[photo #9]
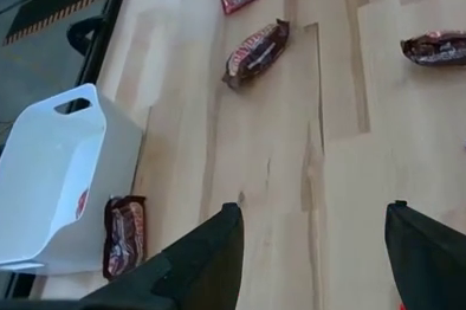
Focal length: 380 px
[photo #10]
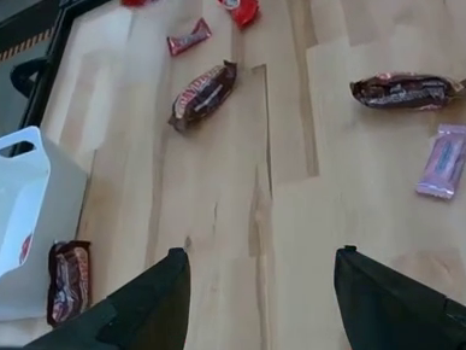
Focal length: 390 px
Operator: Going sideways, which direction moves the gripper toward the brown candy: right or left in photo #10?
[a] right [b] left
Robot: a
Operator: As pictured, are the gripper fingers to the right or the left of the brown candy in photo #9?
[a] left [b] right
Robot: a
